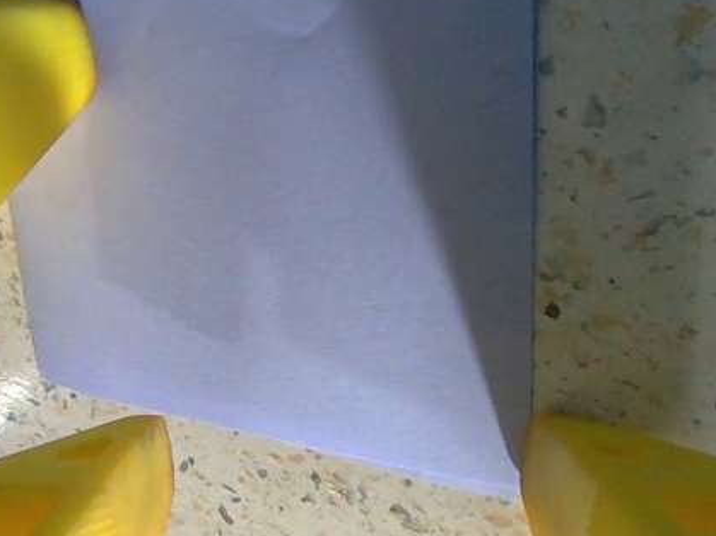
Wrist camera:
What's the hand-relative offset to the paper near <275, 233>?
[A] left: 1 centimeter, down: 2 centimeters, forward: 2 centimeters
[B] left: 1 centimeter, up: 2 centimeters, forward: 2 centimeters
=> B
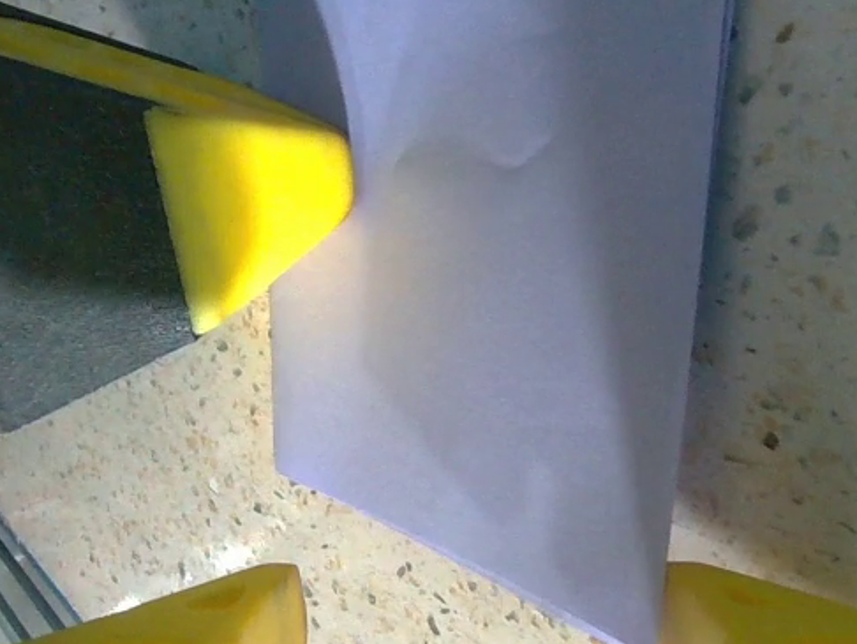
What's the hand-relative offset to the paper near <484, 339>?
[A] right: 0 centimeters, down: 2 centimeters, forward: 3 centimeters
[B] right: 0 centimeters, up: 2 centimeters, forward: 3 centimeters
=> B
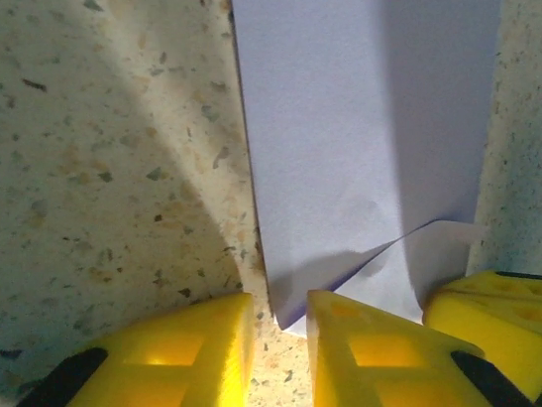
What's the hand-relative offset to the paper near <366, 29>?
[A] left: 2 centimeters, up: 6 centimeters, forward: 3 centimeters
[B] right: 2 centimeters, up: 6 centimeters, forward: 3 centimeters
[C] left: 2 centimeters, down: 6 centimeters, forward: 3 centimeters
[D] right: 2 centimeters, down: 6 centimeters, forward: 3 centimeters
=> B
